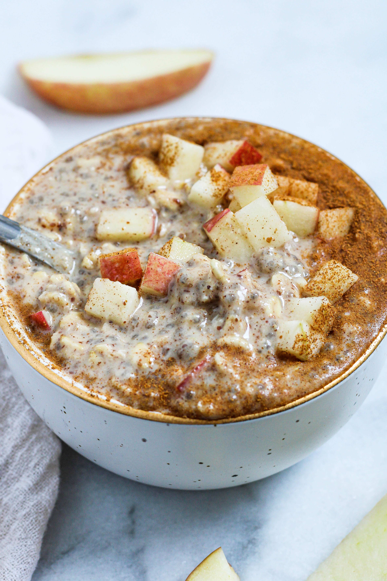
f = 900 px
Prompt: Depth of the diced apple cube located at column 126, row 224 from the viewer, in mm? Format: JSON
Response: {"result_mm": 248}

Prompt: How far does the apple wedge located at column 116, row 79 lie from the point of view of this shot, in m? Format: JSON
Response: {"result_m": 0.365}

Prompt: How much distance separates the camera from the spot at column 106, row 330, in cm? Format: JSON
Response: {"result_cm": 22.5}

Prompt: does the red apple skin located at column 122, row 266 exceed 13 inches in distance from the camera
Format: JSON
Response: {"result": false}

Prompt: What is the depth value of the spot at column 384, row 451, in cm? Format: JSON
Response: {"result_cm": 25.9}

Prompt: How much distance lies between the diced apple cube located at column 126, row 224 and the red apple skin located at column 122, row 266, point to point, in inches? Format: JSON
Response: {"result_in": 0.7}

